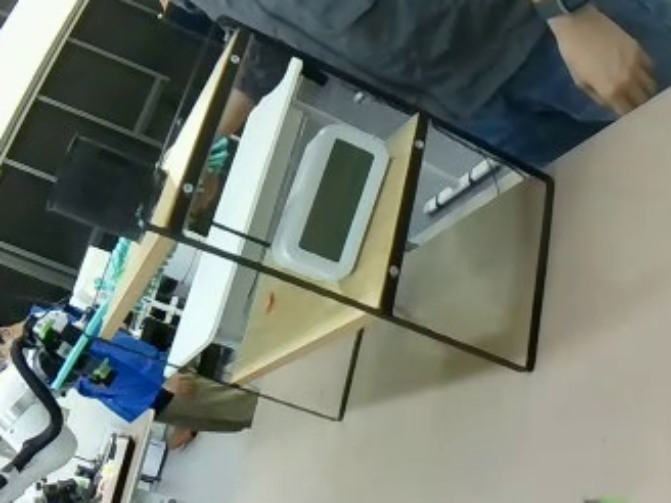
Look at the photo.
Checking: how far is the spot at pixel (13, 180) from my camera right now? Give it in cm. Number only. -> 493.8
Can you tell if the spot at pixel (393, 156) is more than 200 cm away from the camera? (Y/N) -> N
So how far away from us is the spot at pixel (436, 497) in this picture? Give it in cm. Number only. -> 69.0
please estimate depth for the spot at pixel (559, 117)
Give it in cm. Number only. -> 94.1
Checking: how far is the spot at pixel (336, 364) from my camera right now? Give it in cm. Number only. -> 106.2
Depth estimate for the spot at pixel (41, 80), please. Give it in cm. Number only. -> 503.9
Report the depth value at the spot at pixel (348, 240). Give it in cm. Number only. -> 66.3
